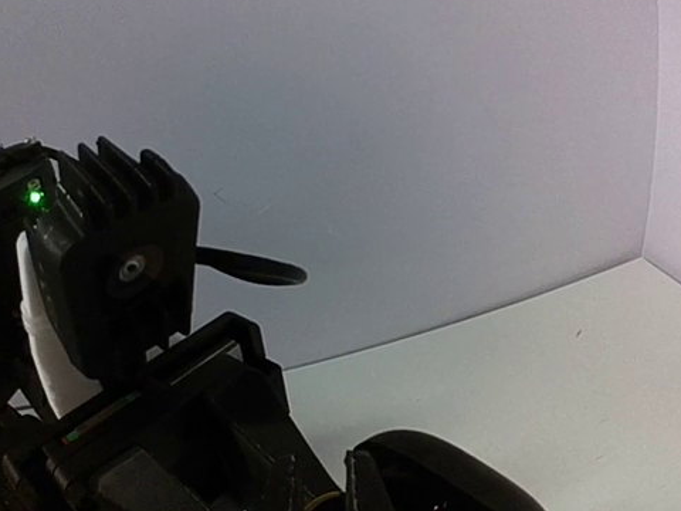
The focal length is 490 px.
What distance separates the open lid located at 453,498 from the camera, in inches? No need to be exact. 4 in
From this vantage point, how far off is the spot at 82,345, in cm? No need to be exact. 10 cm
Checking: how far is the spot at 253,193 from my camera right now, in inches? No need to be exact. 18 in
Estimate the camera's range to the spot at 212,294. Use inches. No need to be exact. 20 in
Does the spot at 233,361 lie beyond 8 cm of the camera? Yes
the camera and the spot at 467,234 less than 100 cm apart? Yes
